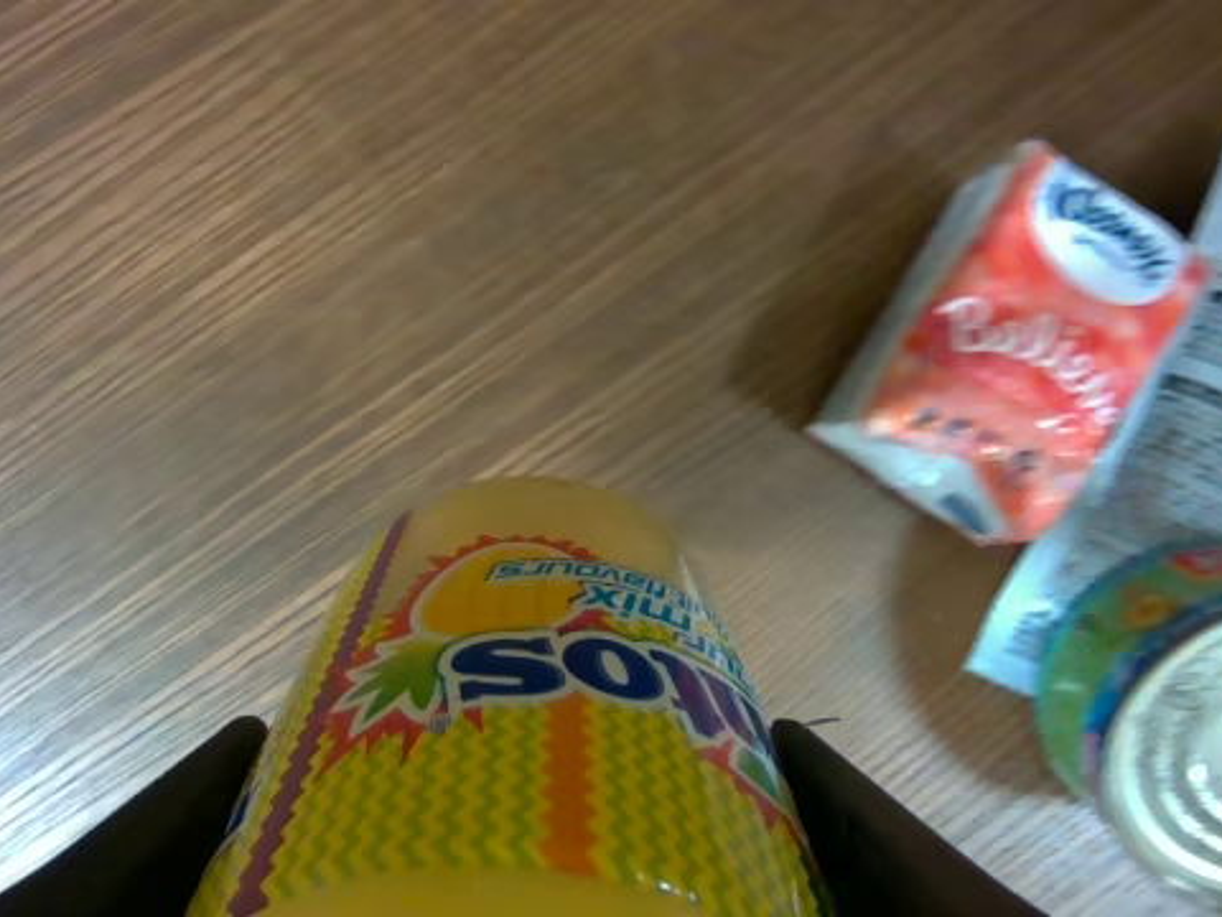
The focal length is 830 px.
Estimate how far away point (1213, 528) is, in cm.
19.0
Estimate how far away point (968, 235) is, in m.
0.18
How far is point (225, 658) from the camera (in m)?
0.19
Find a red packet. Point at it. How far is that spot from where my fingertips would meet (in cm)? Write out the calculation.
Where the fingertips would meet: at (514, 760), depth ~ 9.5 cm
Red packet: at (1052, 284), depth ~ 17.0 cm
Ahead = object depth - fingertip depth = 17.0 - 9.5 = 7.5 cm
Right of the fingertips ~ 11.2 cm
Down from the fingertips ~ -7.1 cm
Distance = sqrt(ahead**2 + right**2 + down**2) = sqrt(7.5**2 + 11.2**2 + (-7.1)**2) = 15.2 cm
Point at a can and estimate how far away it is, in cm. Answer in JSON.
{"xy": [515, 767], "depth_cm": 6.7}
